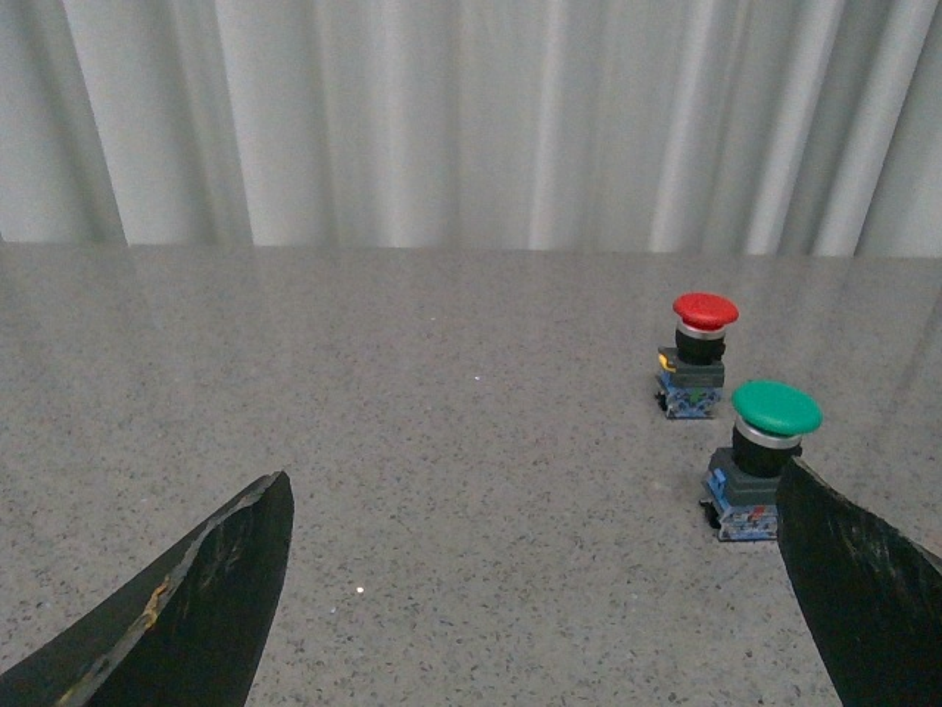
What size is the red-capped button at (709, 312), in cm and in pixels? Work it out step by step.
Actual span ≈ 3.8 cm
Opposite edges: (673, 305), (738, 318)
Span in the image = √((738 − 673)² + (318 − 305)²) = 66 px
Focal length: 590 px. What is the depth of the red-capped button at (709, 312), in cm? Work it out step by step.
Depth = focal length × actual span / span in the image = 590 × 3.8 / 66 = 34.0 cm
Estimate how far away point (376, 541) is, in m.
0.289
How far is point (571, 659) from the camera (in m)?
0.235
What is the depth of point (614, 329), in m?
0.501
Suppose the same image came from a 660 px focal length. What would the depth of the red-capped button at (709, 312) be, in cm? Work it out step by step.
Depth = focal length × actual span / span in the image = 660 × 3.8 / 66 = 38.0 cm
